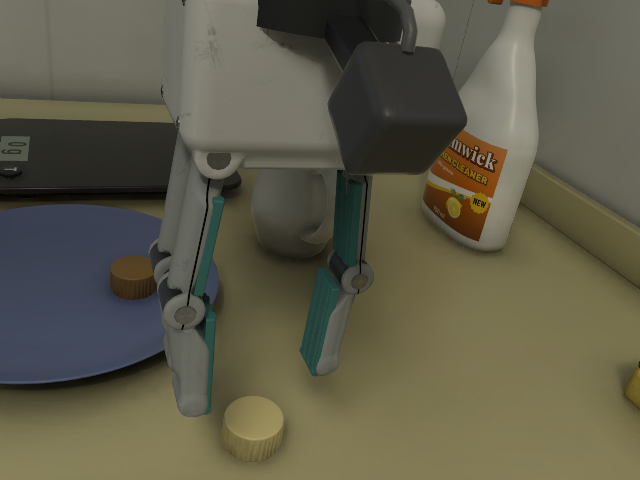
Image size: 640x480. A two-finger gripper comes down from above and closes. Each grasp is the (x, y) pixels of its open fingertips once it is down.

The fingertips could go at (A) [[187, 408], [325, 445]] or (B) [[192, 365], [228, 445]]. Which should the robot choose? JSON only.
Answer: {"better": "A", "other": "finger_hits_object"}

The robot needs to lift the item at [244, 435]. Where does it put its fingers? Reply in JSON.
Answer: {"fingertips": [[201, 428], [302, 439]]}

